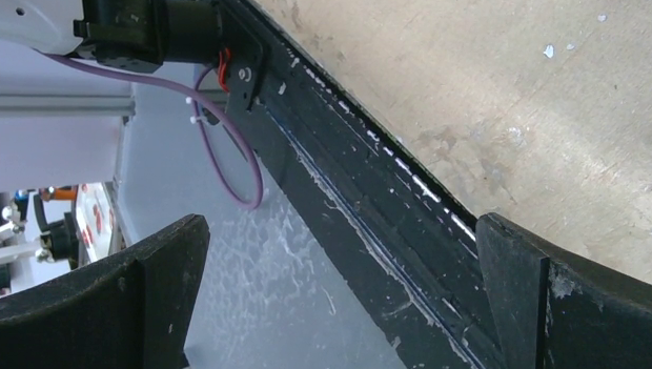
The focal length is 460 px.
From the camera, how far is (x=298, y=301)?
1.359 feet

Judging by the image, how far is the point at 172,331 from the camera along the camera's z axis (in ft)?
0.40

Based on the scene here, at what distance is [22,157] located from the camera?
3.035 ft

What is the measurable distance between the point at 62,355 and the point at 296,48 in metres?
0.35

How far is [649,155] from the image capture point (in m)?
0.18

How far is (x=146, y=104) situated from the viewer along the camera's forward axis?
0.72 m

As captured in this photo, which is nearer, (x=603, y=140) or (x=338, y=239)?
(x=603, y=140)

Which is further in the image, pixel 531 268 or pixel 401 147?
pixel 401 147

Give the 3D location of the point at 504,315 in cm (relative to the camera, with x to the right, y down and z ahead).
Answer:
(4.9, 3.6, 12.3)

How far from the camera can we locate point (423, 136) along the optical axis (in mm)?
285

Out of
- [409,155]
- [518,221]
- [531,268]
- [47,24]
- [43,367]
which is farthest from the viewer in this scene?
[47,24]

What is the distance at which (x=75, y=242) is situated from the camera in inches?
63.15

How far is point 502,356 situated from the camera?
0.825 ft

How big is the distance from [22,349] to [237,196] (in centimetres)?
42.7

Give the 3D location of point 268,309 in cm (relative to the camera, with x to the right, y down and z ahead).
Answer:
(-5.6, 12.4, 45.9)

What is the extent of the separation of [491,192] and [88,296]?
0.700 ft

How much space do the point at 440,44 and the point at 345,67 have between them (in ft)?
0.29

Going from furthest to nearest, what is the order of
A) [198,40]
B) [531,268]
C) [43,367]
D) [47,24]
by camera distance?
[198,40]
[47,24]
[531,268]
[43,367]

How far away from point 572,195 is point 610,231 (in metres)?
0.02

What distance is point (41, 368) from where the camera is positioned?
71mm

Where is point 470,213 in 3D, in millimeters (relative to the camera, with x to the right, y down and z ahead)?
(86, 17, 267)

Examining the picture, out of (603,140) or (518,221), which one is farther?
(518,221)

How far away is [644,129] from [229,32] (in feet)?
1.22
